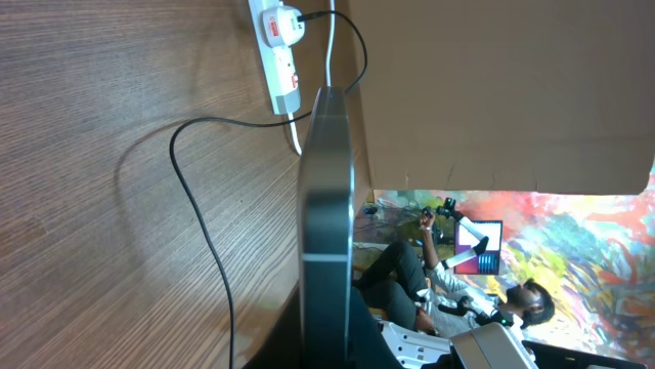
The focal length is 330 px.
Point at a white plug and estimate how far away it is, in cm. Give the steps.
Pixel: (285, 30)
Opposite edges: (265, 29), (302, 22)
Apparent size = sqrt((302 - 265)^2 + (29 - 22)^2) = 38 px
Actual size ≈ 5.4 cm
Distance from the camera = focal length * actual size / apparent size = 330 * 5.4 / 38 = 46.9 cm
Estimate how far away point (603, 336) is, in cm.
251.5
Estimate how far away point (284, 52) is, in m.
0.495
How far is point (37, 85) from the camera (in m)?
0.241
